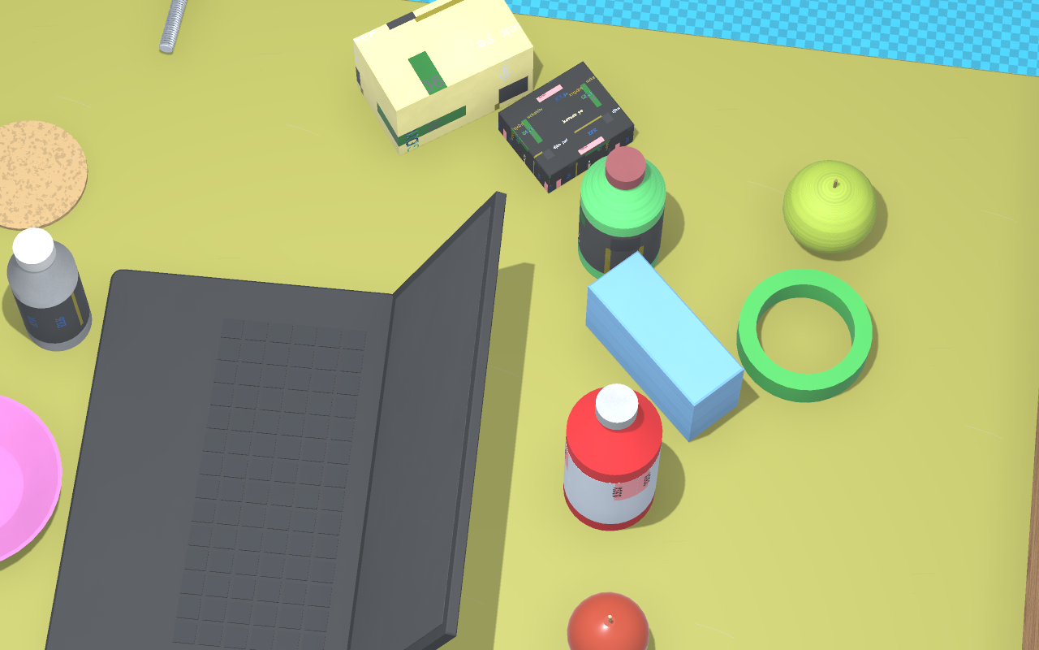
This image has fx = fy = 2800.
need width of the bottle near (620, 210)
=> 0.06 metres
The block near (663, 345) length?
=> 0.14 metres
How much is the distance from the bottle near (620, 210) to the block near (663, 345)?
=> 0.11 metres
